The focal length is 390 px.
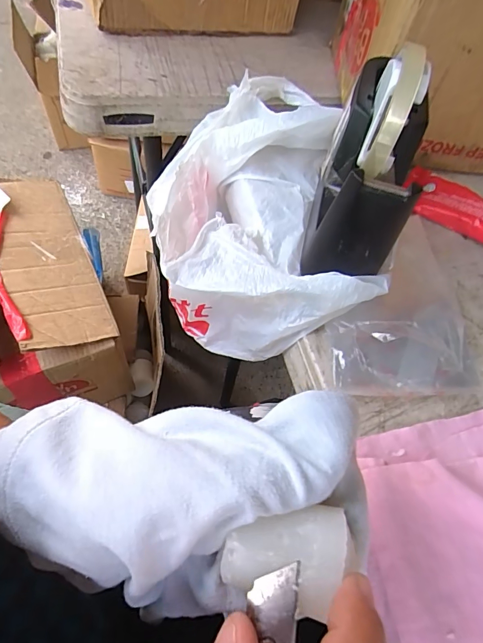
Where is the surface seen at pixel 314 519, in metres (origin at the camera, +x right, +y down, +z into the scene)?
(0.027, 0.074, 0.144)

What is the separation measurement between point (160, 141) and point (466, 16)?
34.3cm

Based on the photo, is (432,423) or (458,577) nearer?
(458,577)

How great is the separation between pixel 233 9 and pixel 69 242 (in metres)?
0.412

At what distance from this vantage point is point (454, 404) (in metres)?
0.279

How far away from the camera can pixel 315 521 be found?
0.143 metres

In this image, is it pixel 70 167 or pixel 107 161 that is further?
pixel 70 167

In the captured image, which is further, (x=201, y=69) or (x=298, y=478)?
(x=201, y=69)

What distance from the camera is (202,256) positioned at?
315 mm

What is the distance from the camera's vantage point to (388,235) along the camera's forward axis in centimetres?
26.2

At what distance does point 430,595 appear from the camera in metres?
0.214

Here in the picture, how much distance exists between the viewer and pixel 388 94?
25.8cm

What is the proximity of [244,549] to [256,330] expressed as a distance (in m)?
0.199

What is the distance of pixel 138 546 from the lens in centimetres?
14.0

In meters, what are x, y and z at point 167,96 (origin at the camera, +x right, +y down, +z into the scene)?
(-0.084, -0.255, 0.436)

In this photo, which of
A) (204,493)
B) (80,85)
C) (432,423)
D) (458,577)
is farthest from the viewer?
(80,85)

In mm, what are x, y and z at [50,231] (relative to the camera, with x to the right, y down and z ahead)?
(-316, -149, 639)

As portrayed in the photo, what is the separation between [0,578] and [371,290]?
0.882ft

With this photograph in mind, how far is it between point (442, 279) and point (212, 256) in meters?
0.200

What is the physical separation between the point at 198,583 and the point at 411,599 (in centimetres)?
13.1

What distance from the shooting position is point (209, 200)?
412 millimetres

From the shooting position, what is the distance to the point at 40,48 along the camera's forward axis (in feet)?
4.772

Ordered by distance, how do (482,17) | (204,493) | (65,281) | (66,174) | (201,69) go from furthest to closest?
(66,174)
(65,281)
(201,69)
(482,17)
(204,493)
